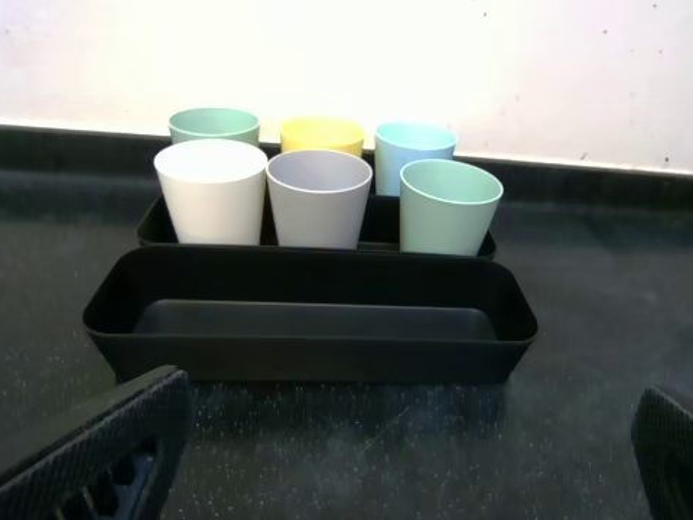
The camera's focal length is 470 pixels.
**Question:** Sorting detections by x ascending, would the black tray seen at [236, 312] come after or before an object sitting exactly at the image centre?
Options: before | after
**Answer:** before

**Question:** If the camera rolled a full turn around its lens axis, which side of the image would the black tray seen at [236, 312] be on, left or right?
Options: left | right
**Answer:** left

